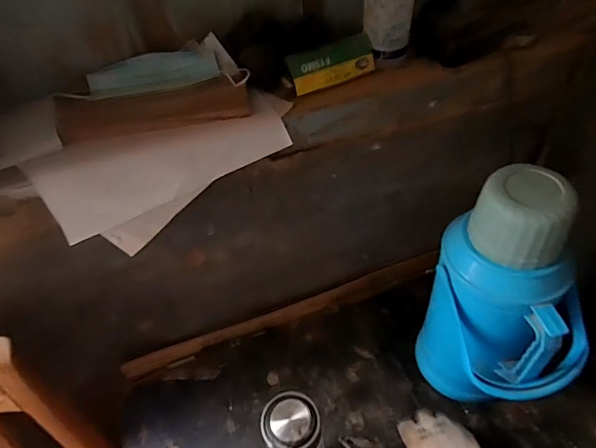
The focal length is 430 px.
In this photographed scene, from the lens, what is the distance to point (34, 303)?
0.574 meters

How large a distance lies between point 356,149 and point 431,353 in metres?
0.336

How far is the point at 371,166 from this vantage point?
2.064ft

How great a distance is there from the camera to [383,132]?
594 millimetres

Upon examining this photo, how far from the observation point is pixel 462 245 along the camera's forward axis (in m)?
0.513

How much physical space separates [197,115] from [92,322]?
35.5cm

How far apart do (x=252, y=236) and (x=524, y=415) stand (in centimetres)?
48.6

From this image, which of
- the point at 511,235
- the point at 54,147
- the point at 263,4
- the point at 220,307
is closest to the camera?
the point at 511,235

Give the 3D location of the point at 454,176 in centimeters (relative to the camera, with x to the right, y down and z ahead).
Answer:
(25.2, -7.6, 68.9)

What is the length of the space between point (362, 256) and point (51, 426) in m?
0.554

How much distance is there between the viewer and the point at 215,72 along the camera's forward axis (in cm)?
56.7

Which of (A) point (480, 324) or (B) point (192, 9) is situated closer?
(A) point (480, 324)

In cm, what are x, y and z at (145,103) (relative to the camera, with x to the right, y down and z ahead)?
(-19.8, -15.7, 55.6)

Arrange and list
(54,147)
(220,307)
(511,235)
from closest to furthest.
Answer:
(511,235) < (54,147) < (220,307)

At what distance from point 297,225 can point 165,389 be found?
1.195 ft

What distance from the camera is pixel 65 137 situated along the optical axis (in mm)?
514

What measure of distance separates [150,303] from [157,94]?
32.6cm

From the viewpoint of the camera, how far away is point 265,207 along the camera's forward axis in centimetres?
61.0

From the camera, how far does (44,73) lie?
53.9 cm

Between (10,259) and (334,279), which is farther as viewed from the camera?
(334,279)

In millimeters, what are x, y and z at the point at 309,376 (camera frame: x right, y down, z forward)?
(19, 257, 721)

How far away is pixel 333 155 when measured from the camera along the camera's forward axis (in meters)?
0.596

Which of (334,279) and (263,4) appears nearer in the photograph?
(263,4)
